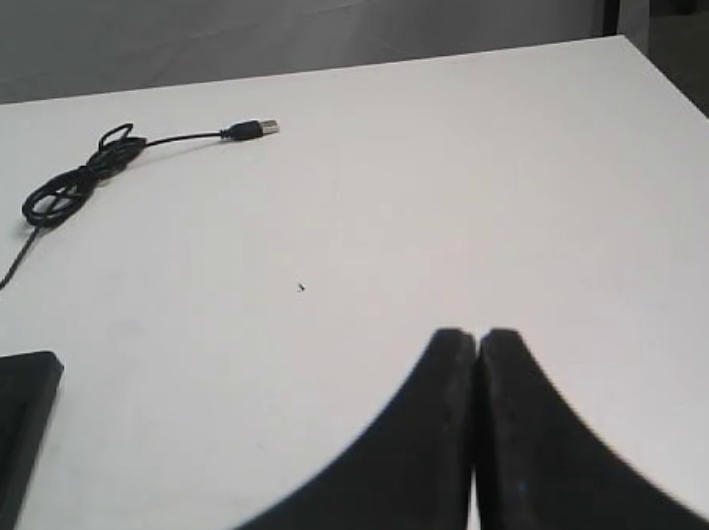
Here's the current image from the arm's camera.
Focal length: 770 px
[INFO] fingers to the keyboard near 2,460 forward along the gripper's pointing direction: 15 centimeters.
[INFO] side shift to align with the keyboard near 2,460: Left 18 centimeters.
[INFO] Fingers up or down in cam image for the keyboard near 2,460: Down.
